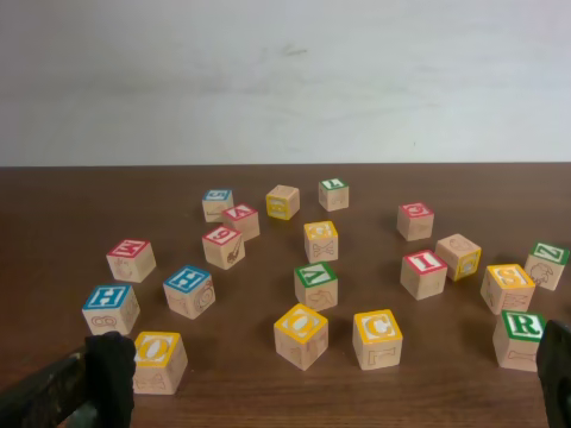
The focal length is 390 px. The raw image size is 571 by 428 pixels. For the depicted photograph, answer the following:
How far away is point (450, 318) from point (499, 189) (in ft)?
0.944

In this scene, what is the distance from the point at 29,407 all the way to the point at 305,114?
1.856ft

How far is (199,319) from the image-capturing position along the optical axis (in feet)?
1.134

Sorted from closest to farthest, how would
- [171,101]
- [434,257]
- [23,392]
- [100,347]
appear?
[23,392], [100,347], [434,257], [171,101]

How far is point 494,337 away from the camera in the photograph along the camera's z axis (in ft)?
0.959

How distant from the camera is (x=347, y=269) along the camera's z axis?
0.391 m

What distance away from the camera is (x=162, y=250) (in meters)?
0.445

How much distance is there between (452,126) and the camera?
584 millimetres

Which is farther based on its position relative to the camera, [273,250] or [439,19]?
[439,19]

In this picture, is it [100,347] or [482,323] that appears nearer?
[100,347]

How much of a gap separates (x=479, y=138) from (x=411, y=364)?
441mm

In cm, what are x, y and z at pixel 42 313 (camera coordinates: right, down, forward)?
(-21.9, 9.0, 37.1)

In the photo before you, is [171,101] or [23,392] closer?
[23,392]

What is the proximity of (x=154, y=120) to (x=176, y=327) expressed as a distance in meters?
0.394

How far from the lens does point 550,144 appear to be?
58.3 centimetres

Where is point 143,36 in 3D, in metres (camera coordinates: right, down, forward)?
(-0.199, -0.251, 0.566)

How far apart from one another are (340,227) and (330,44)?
0.882 feet

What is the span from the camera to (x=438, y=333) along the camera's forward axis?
30.9 cm

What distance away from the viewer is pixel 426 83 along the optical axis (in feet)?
1.823

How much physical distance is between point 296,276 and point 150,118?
41.5 cm

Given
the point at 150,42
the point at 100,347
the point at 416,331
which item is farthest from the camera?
the point at 150,42

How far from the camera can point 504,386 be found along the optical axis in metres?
0.262

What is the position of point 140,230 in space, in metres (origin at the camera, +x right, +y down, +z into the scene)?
(-0.174, 0.020, 0.488)
